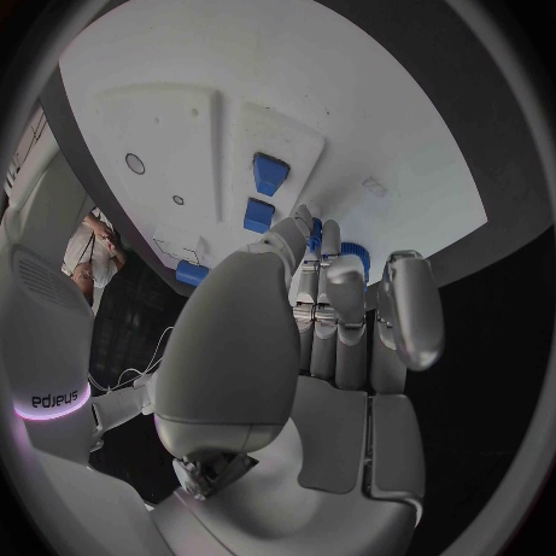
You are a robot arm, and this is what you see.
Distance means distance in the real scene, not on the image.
[INFO] est. distance the spot at pixel <153, 136> to the spot at pixel <376, 233>: 19 centimeters
[INFO] more distant: the spot at pixel <188, 247> or the spot at pixel <216, 141>: the spot at pixel <188, 247>
[INFO] camera-to-spot at pixel <376, 233> distance: 13 centimeters
[INFO] depth at the spot at pixel <151, 280>: 135 centimeters
[INFO] the spot at pixel <257, 200>-the spot at pixel <147, 220> closer to camera: the spot at pixel <257, 200>
[INFO] the spot at pixel <153, 136> depth estimate: 8 centimeters
[INFO] distance between the spot at pixel <151, 280> and the spot at pixel <216, 141>: 177 centimeters
